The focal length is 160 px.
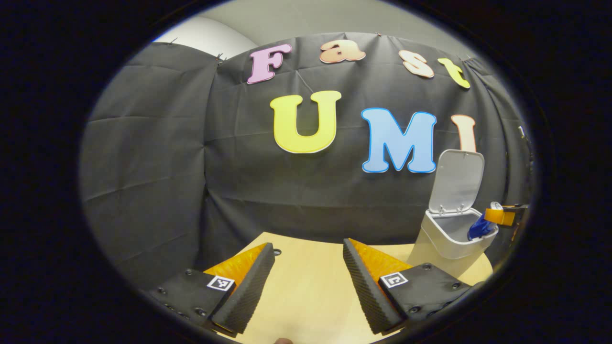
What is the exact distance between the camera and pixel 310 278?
0.45 m

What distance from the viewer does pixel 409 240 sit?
2.119 feet

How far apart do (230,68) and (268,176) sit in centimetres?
98.9

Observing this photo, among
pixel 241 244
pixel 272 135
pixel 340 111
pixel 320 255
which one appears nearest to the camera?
pixel 320 255

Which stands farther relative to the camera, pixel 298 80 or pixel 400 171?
pixel 298 80

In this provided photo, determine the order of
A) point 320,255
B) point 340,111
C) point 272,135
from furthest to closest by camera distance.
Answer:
point 272,135 > point 340,111 > point 320,255

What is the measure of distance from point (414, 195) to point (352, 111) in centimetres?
57.5

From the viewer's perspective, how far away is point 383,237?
691mm

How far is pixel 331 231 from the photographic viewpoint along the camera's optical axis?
0.77 metres

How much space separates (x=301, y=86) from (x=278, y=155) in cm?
47.2

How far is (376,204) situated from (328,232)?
30.7 centimetres

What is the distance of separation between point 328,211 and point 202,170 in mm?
852

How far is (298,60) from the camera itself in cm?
71.1

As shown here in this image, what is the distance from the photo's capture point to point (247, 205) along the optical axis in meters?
0.88

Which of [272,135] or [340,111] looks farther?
[272,135]

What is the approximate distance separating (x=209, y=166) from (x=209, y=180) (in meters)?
0.11

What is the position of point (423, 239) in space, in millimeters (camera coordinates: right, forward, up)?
(360, 322, -221)

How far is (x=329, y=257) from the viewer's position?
22.70 inches

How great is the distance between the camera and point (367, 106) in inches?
25.65

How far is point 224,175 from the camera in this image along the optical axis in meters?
0.90

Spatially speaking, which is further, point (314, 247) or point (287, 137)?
point (287, 137)

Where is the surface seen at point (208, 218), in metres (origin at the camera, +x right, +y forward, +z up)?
(-0.690, 0.904, -0.351)

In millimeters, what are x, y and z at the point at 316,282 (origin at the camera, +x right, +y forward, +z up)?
(42, 423, -436)
